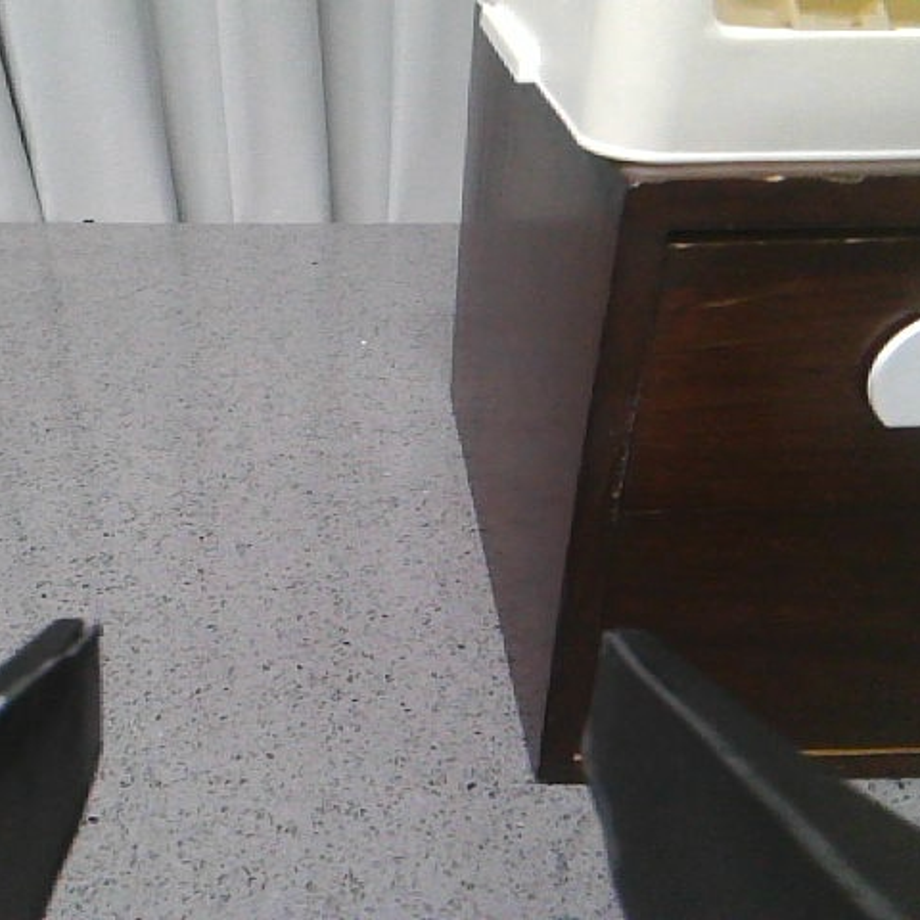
1. How far to go forward till I'm level with the drawer seen at column 756, row 416?
0.129 m
2. Where does the drawer seen at column 756, row 416 sit laterally compared with the fingertips?
Right by 0.106 m
